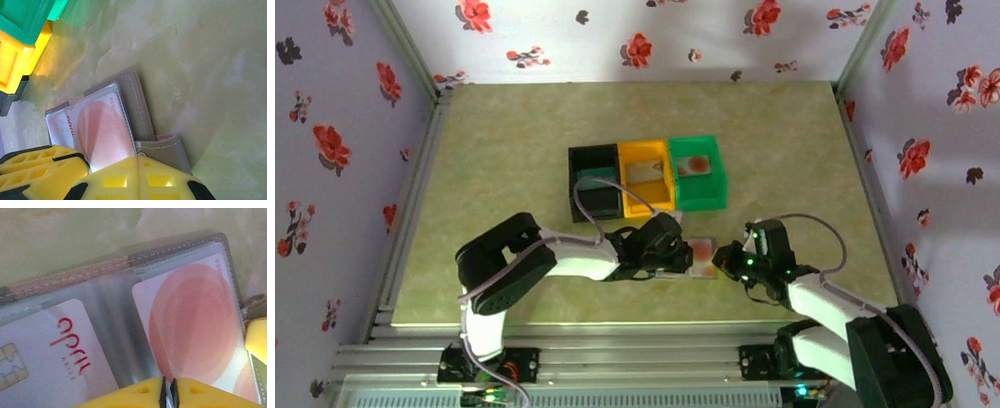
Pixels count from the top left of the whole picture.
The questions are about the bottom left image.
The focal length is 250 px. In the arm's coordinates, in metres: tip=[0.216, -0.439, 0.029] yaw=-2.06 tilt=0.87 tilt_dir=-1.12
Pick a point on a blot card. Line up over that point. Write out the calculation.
Blot card: pixel (199, 316)
Going straight down, the gripper lands at: (168, 373)
Offset right in the image: about 0.015 m
Offset up in the image: about 0.024 m
Image right, in the arm's axes = (cos(yaw), sin(yaw)) = (cos(-2.06), sin(-2.06)) = (-0.470, -0.883)
Image up, in the arm's axes = (-sin(yaw), cos(yaw)) = (0.883, -0.470)
Move = offset right * image right + offset up * image up = 0.015 * (-0.470, -0.883) + 0.024 * (0.883, -0.470) = (0.014, -0.025) m
Goal = tip + move = (0.216, -0.439) + (0.014, -0.025) = (0.230, -0.464) m
Length of the move = sqrt(0.014^2 + (-0.025)^2) = 0.029 m
Already lined up (within 0.02 m)? 0.029 >= 0.02, so no
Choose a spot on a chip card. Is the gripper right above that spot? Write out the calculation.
Chip card: pixel (36, 354)
Going straight down, the gripper lands at: (168, 373)
Offset right in the image: about -0.048 m
Offset up in the image: about 0.009 m
Image right, in the arm's axes = (cos(yaw), sin(yaw)) = (cos(-2.06), sin(-2.06)) = (-0.470, -0.883)
Image up, in the arm's axes = (-sin(yaw), cos(yaw)) = (0.883, -0.470)
Move = offset right * image right + offset up * image up = -0.048 * (-0.470, -0.883) + 0.009 * (0.883, -0.470) = (0.031, 0.038) m
Goal = tip + move = (0.216, -0.439) + (0.031, 0.038) = (0.247, -0.401) m
Length of the move = sqrt(0.031^2 + 0.038^2) = 0.049 m
Lined up (within 0.02 m)? 0.049 >= 0.02, so no
